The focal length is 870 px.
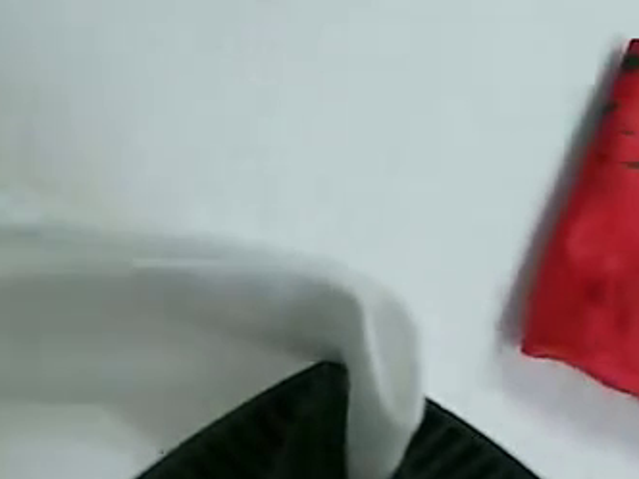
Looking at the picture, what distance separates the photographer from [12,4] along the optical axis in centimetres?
33.2

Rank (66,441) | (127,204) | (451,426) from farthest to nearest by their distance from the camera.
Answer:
(127,204), (66,441), (451,426)

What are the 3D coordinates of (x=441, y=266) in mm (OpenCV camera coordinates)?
(47, 10, 328)

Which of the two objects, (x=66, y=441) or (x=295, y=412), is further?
(x=66, y=441)

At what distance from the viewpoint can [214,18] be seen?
0.339m

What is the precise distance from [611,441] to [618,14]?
0.176 m

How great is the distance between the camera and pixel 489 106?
1.127ft

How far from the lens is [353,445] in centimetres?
13.4

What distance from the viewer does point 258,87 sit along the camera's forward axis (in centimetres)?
33.5

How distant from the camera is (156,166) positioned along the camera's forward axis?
32.5 cm

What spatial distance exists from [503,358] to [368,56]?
129 millimetres

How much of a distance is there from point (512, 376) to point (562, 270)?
0.145 feet

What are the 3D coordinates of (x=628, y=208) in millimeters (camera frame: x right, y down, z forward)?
(117, -12, 320)

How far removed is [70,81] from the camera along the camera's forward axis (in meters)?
0.328

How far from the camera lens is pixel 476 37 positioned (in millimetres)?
349

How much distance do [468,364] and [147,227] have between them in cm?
12.8

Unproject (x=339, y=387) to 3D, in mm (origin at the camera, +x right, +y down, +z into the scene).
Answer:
(3, 23, 135)

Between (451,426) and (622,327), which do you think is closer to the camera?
(451,426)

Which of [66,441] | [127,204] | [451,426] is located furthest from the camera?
[127,204]

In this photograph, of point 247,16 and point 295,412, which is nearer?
point 295,412

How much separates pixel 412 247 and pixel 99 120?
0.406 feet

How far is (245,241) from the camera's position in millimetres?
322

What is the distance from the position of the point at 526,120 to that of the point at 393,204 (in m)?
0.066
